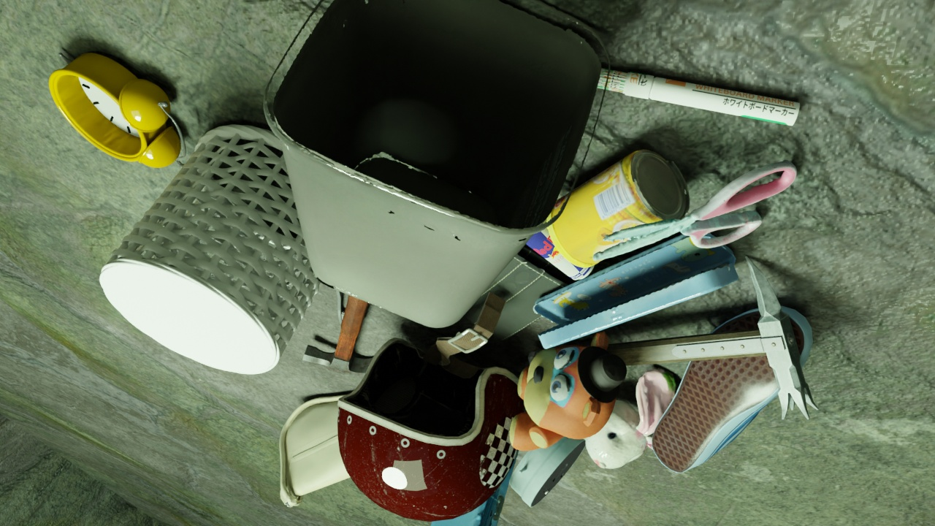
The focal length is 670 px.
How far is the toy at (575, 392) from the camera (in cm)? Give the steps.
Opposite edges: (517, 382), (624, 381)
Actual size ≈ 11.3 cm
Size in pixels = √((624 − 517)² + (382 − 381)²) = 107 px
Depth = focal length × actual size / size in pixels = 670 × 11.3 / 107 = 70.8 cm
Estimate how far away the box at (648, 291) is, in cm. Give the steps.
Opposite edges: (541, 315), (730, 249)
Actual size ≈ 19.4 cm
Size in pixels = √((730 − 541)² + (315 − 249)²) = 200 px
Depth = focal length × actual size / size in pixels = 670 × 19.4 / 200 = 65.0 cm
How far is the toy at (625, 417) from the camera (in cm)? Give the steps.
Opposite edges: (674, 374), (599, 467)
Actual size ≈ 14.8 cm
Size in pixels = √((674 − 599)² + (467 − 374)²) = 119 px
Depth = focal length × actual size / size in pixels = 670 × 14.8 / 119 = 83.3 cm
